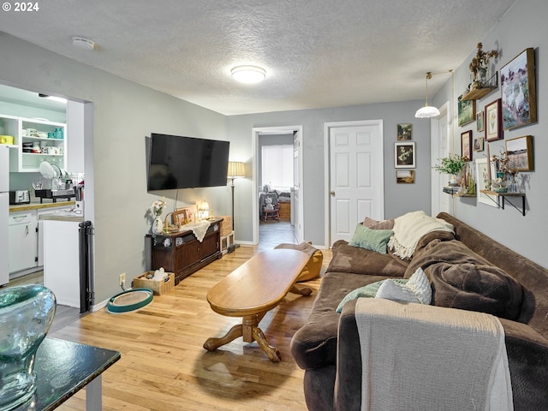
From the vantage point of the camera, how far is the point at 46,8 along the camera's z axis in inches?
78.7

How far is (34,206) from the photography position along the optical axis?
4.06 metres

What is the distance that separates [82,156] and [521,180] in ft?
13.3

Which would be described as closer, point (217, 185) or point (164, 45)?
point (164, 45)

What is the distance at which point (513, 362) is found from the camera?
1.14 meters

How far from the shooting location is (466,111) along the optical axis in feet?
9.56

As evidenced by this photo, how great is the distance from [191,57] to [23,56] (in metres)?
1.30

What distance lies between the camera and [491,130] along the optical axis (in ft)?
7.61

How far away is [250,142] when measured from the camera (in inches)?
222

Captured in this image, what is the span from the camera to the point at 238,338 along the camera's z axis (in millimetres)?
2488

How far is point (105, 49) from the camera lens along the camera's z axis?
264 centimetres

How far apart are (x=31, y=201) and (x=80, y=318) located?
263 cm

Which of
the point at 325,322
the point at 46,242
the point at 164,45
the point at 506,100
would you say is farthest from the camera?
the point at 46,242

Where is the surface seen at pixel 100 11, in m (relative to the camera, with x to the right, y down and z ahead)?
(-1.15, -1.28, 2.04)

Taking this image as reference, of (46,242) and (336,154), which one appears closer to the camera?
(46,242)

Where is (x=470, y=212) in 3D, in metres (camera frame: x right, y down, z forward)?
(1.85, 0.07, 2.90)

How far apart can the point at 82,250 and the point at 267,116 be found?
363 cm

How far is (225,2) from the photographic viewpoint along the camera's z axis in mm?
1956

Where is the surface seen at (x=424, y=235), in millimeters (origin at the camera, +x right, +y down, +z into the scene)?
(1347, 273, 2766)

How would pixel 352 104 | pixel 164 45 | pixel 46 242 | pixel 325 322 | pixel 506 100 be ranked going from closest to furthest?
pixel 325 322 < pixel 506 100 < pixel 164 45 < pixel 46 242 < pixel 352 104

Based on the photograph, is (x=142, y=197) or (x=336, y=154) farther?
(x=336, y=154)

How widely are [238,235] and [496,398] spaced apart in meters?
4.98

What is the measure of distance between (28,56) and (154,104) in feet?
4.88
